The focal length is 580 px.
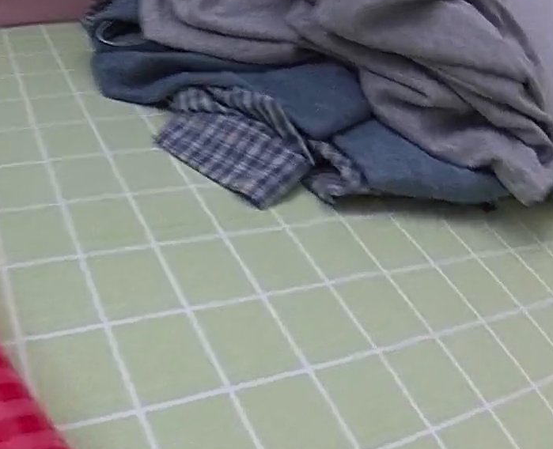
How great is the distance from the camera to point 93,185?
319 millimetres

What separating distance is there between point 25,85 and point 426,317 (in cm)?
32.8

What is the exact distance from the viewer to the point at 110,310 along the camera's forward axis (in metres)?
0.247

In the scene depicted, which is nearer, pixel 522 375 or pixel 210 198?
pixel 522 375

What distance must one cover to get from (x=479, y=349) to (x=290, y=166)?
149mm

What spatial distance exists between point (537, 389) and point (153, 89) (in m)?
0.314

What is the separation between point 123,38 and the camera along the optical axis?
44.5 cm

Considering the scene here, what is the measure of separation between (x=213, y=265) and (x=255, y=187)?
0.221ft

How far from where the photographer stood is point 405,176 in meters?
0.351

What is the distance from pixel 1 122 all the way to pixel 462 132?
0.305 metres

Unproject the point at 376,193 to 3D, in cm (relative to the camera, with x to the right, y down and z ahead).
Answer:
(6.1, -2.0, 35.7)

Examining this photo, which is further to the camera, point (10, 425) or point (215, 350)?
point (215, 350)

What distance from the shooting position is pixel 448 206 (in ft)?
1.279

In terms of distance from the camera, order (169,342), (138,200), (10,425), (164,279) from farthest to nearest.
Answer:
(138,200) > (164,279) > (169,342) > (10,425)

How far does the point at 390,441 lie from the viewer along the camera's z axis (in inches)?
8.82

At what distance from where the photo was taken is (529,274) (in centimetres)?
34.9

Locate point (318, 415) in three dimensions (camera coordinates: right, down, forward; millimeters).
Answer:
(18, 76, 227)

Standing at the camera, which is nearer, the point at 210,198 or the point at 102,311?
the point at 102,311

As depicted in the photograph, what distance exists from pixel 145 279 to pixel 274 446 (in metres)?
0.102

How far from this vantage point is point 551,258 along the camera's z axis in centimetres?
37.3

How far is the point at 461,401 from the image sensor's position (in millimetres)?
251

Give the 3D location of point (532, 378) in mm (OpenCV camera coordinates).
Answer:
(134, 73, 274)

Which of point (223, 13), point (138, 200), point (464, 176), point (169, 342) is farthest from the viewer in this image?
point (223, 13)
